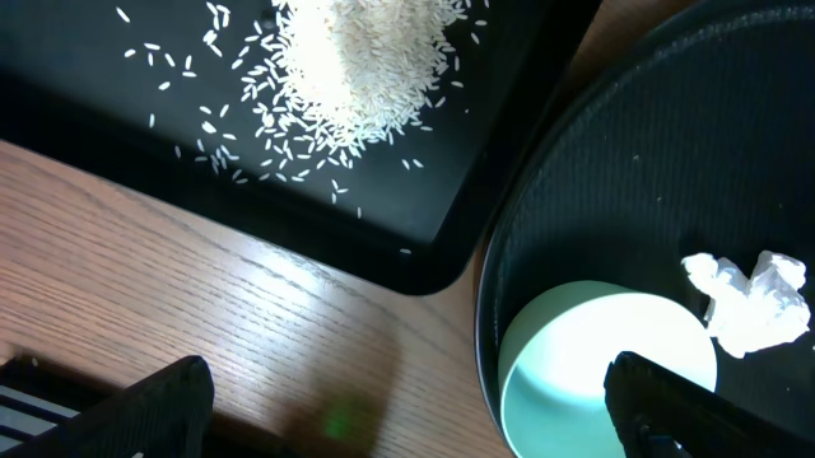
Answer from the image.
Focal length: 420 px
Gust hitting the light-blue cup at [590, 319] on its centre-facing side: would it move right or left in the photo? Right
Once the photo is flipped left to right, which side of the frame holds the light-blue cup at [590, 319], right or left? Left
